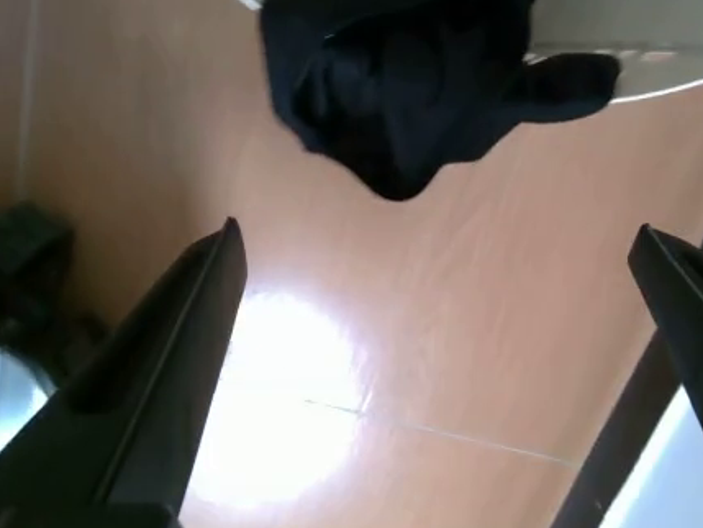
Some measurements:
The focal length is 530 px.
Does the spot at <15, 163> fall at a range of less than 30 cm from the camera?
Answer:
no
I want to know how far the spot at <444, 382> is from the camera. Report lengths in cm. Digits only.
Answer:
71.1
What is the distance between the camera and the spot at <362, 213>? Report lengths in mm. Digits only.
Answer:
644
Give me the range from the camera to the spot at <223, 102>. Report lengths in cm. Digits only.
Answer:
61.4
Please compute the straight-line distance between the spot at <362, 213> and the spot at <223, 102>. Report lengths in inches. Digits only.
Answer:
7.9
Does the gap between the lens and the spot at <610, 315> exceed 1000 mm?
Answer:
no
